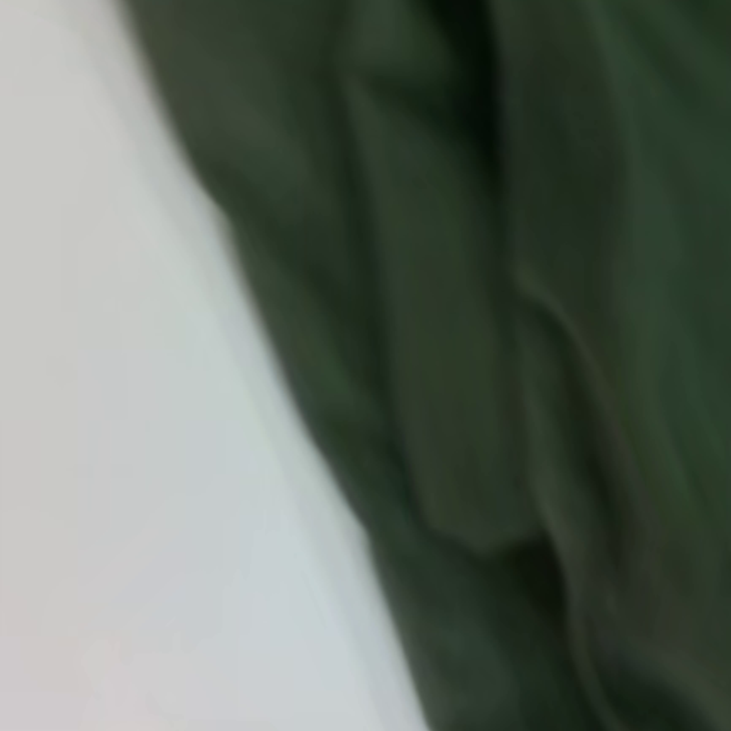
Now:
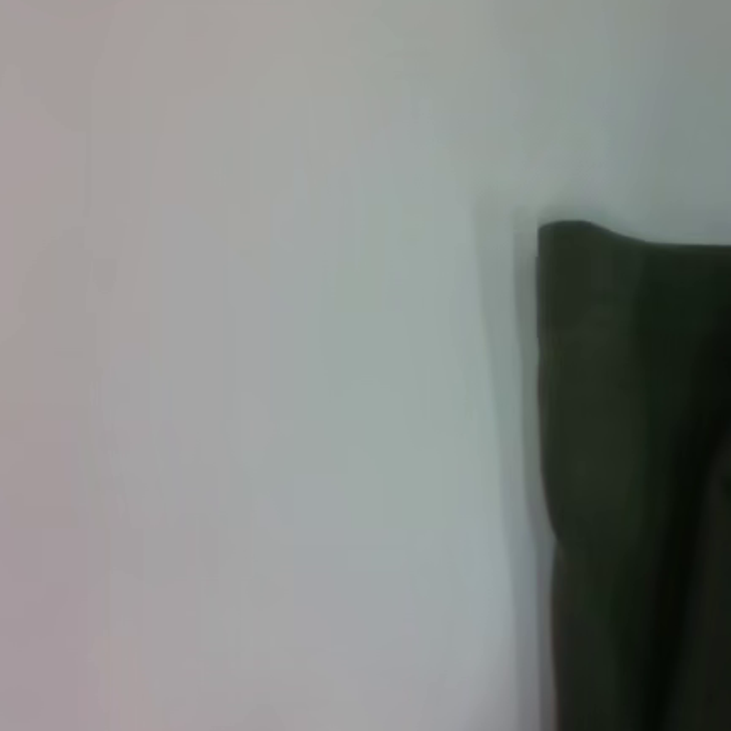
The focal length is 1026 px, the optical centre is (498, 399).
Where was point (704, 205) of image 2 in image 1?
out of view
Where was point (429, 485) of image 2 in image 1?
[57, 184]
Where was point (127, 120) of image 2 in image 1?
out of view
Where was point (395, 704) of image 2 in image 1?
[99, 403]
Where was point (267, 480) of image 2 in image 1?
out of view
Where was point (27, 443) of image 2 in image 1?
out of view
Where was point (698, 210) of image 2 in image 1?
out of view
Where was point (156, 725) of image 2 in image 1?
out of view
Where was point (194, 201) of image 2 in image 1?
out of view
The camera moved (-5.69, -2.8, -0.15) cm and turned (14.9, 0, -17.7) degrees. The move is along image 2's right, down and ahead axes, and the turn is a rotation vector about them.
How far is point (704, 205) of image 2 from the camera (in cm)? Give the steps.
In image 1: out of view, so can't triangulate
Estimated depth ~ 22.5 cm
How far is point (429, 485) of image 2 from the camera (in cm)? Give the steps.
In image 1: (57, 184)
Lens distortion: small
With the camera's turn undone = (57, 184) rotated by (-14.9, 0, 17.7) degrees = (116, 331)
Shift in x = 116 - 429 = -313 px
Pixels from centre = 116 - 498 = -382 px
Depth = (focal length * move right - pixels from centre * move ahead) / shift = (1026 * (-5.69) - (-382) * (-0.15)) / (-313) = (-5837.94 - 57.3) / (-313) = -5895.24 / (-313) = 18.8 cm
